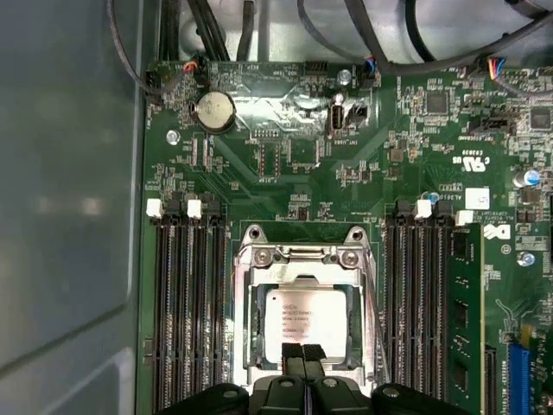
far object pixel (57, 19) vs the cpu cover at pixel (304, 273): the cpu cover at pixel (304, 273)
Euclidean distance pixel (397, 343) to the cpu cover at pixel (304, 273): 0.063 meters
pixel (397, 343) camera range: 0.182 meters
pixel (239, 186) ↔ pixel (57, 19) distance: 0.104 meters
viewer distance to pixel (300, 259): 0.180 meters
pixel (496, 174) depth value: 0.187 meters
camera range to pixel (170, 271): 0.184 meters
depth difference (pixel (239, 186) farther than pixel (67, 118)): 0.063 meters
